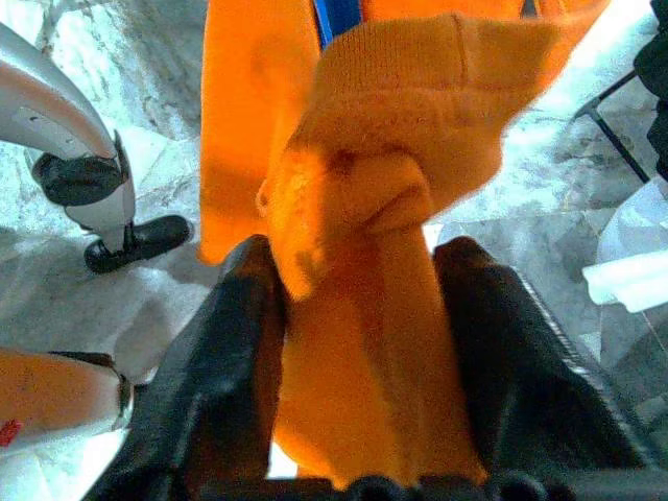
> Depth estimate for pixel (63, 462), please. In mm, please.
About 677 mm
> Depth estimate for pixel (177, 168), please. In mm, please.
About 849 mm
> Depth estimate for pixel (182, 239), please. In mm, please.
About 793 mm
